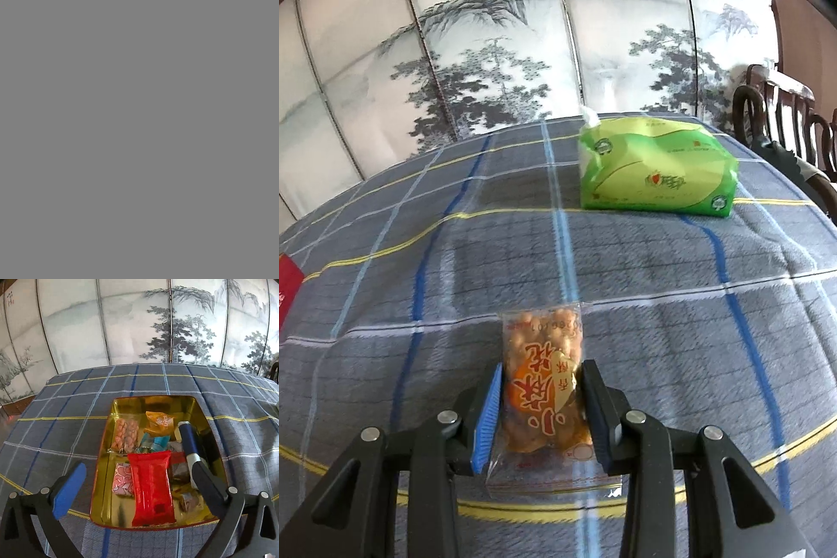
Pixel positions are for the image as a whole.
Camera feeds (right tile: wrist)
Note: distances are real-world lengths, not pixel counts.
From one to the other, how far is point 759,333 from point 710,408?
59mm

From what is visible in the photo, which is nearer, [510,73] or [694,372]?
[694,372]

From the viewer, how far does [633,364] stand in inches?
4.85

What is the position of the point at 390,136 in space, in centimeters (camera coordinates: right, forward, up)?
(-63.3, 76.2, 57.3)

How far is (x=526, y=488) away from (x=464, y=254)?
15.4 centimetres

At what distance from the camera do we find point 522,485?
85 mm

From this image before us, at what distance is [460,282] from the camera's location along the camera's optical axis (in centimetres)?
17.5

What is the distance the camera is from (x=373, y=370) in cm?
13.9

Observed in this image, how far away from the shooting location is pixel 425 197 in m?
0.294

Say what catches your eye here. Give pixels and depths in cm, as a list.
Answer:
- peanut packet (545, 385): 10.3 cm
- checked cloth (674, 301): 14.6 cm

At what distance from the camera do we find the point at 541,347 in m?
0.115

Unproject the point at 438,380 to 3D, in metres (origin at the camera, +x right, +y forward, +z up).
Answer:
(-0.067, 0.130, -0.057)

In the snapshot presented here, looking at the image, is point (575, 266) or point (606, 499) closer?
point (606, 499)

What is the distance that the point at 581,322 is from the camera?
0.469 feet

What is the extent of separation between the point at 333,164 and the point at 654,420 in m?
1.332

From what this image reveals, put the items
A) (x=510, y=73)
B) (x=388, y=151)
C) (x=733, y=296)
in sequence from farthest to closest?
(x=388, y=151) > (x=510, y=73) > (x=733, y=296)

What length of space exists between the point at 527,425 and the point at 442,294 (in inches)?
4.44

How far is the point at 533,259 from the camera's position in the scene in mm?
178
